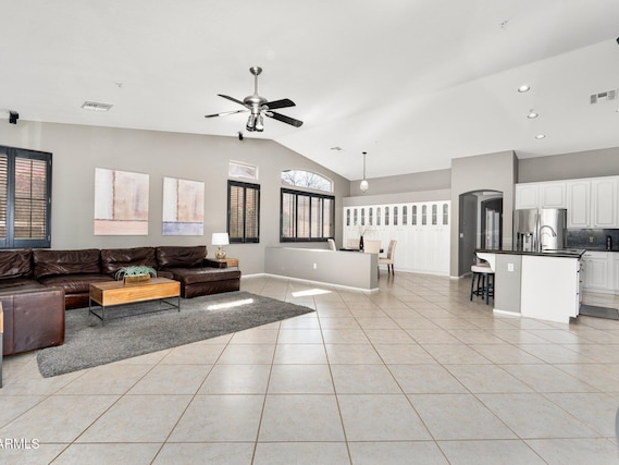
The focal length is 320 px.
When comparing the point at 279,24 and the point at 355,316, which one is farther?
the point at 355,316

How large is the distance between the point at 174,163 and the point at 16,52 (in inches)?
134

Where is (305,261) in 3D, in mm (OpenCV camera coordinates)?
(-101, 670, 7171)

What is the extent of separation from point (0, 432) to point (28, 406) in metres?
0.27

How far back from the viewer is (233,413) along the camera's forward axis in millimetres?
2038

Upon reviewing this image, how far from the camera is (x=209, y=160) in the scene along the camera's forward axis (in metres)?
7.07

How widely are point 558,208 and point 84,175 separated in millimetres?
9079

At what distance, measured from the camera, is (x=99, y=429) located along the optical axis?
1.85m

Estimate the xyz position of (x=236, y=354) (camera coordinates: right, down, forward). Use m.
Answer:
(-0.69, 1.16, 3.00)

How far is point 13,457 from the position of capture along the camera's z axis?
5.30 ft

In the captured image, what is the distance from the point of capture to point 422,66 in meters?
4.28

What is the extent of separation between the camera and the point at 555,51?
410 cm

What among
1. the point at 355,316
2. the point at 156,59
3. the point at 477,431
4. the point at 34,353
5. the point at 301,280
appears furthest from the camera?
the point at 301,280

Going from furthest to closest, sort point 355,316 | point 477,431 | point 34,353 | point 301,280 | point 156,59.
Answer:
point 301,280 → point 355,316 → point 156,59 → point 34,353 → point 477,431

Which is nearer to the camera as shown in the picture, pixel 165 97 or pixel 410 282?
pixel 165 97

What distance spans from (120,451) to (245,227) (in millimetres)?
6233

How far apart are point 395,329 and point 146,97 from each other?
4.71 m

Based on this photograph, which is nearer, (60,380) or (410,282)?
(60,380)

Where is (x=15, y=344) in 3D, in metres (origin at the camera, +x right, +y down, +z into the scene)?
(-2.65, 1.01, 2.84)

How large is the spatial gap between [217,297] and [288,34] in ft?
13.2

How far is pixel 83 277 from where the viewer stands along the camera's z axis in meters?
4.71

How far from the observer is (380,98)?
210 inches

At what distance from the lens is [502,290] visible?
460 centimetres
